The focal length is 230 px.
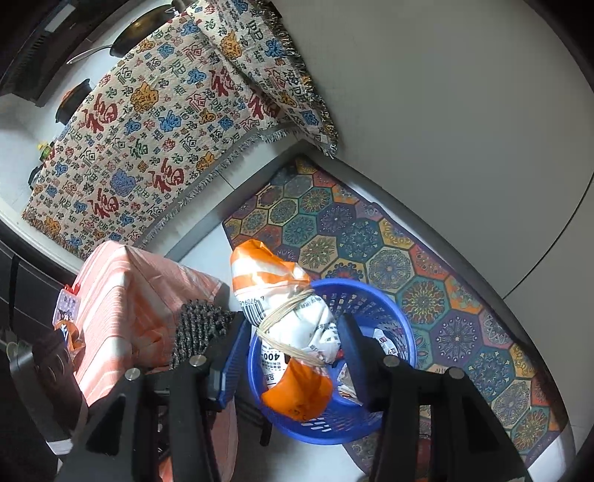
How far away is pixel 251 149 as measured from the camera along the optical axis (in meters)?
0.742

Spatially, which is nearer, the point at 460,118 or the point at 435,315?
the point at 460,118

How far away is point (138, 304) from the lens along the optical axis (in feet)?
0.954

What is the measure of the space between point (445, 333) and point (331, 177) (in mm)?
606

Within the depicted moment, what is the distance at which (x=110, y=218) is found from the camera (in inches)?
24.41

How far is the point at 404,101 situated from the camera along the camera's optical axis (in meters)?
0.235

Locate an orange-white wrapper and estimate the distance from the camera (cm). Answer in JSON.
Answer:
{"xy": [290, 326], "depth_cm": 10.3}

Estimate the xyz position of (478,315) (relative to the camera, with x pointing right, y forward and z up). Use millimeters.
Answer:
(418, 378, -139)

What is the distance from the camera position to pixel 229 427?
1.035ft

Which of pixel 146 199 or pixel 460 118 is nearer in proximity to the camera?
pixel 460 118

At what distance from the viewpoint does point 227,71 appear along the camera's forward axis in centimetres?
47.5

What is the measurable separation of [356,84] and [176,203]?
0.698 meters

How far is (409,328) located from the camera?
245mm

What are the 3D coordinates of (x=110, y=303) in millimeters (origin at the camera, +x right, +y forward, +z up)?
(-246, 226, -66)

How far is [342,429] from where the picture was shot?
0.246 m

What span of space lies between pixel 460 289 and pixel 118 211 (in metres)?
1.059

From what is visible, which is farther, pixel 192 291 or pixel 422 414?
pixel 192 291

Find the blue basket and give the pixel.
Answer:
(352,421)

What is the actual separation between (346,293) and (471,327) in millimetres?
335
